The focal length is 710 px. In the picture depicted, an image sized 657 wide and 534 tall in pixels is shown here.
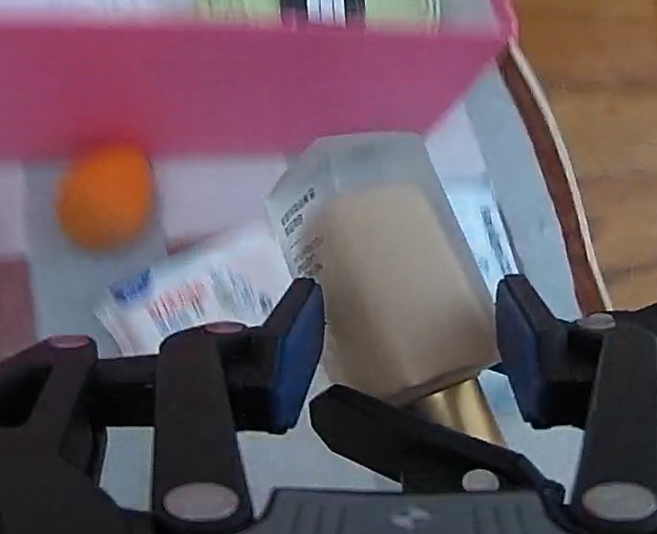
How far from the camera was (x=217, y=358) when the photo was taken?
9.6 centimetres

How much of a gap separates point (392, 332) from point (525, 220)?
10.87 inches

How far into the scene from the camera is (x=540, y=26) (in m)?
0.484

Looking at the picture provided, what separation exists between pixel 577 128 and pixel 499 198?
101 millimetres

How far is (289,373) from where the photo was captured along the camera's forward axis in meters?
0.109

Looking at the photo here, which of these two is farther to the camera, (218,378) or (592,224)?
(592,224)

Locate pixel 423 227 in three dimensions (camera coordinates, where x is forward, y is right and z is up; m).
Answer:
(0.164, 0.022, 0.009)

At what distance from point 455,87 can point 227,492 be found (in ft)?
0.967

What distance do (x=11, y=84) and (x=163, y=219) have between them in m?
0.103

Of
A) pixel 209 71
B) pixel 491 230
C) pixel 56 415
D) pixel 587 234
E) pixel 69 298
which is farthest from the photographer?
pixel 587 234

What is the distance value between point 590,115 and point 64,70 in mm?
358

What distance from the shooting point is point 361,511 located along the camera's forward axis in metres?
0.066

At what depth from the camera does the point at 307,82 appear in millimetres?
300

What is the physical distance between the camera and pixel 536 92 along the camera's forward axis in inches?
17.65

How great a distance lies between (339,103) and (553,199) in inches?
6.63

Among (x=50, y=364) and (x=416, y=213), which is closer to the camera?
(x=50, y=364)

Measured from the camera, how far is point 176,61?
26.5 cm

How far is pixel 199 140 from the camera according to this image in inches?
13.03

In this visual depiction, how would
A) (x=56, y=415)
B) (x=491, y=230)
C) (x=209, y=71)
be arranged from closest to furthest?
1. (x=56, y=415)
2. (x=209, y=71)
3. (x=491, y=230)

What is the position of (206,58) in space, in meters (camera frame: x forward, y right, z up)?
(0.267, -0.048, 0.079)

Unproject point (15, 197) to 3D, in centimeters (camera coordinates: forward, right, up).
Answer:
(31.0, -14.6, 2.7)

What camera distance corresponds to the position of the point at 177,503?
2.71 inches

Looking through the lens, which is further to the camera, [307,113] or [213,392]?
[307,113]
